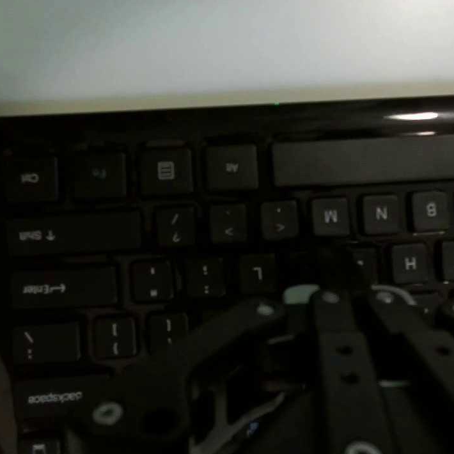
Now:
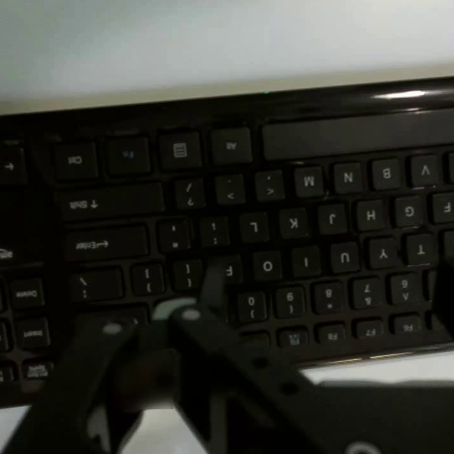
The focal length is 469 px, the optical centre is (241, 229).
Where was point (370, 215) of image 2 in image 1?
[409, 263]
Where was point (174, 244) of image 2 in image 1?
[153, 292]
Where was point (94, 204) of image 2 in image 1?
[50, 236]
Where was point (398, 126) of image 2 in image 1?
[446, 150]
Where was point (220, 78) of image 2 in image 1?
[222, 87]
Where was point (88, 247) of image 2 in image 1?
[39, 291]
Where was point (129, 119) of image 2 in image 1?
[103, 129]
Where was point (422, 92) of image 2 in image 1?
out of view
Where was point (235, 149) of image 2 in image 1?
[237, 172]
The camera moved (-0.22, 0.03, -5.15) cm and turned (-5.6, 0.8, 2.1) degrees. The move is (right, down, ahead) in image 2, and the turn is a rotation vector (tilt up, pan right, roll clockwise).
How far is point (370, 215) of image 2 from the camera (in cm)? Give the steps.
In image 1: (409, 263)
Lens distortion: small
Corrected for the turn = (409, 263) rotated by (5.6, -0.8, -2.1) degrees = (402, 211)
Parallax in x = 402 - 370 = 32 px
Pixels from centre = 402 - 241 = 161 px
Depth = (focal length * move right - pixels from centre * move ahead) / parallax = (469 * (-0.22) - 161 * (-5.15)) / 32 = (-103.18 - (-829.15)) / 32 = 725.97 / 32 = 22.7 cm
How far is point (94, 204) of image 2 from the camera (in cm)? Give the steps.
In image 1: (50, 236)
Lens distortion: small
Corrected for the turn = (50, 236) rotated by (5.6, -0.8, -2.1) degrees = (41, 197)
Parallax in x = 41 - 94 = -53 px
Pixels from centre = 41 - 241 = -200 px
Depth = (focal length * move right - pixels from centre * move ahead) / parallax = (469 * (-0.22) - (-200) * (-5.15)) / (-53) = (-103.18 - 1030) / (-53) = -1133.18 / (-53) = 21.4 cm
